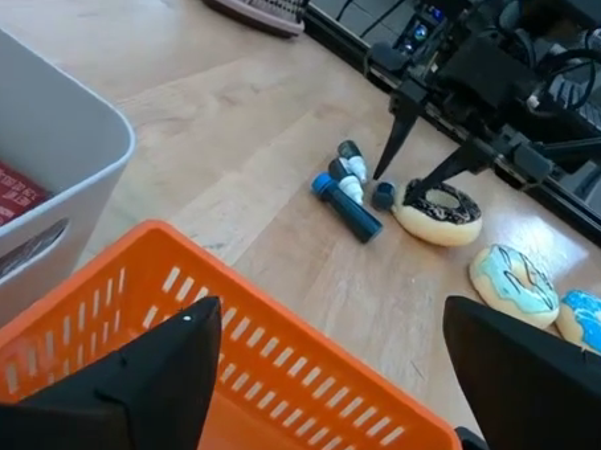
[request] In the end effector's frame, what displacement reaches the orange basket near (307, 412)?
[reply] The fingertips will meet the orange basket near (307, 412) after a gripper-frame move of 3 millimetres to the left, 81 millimetres down and 53 millimetres forward.
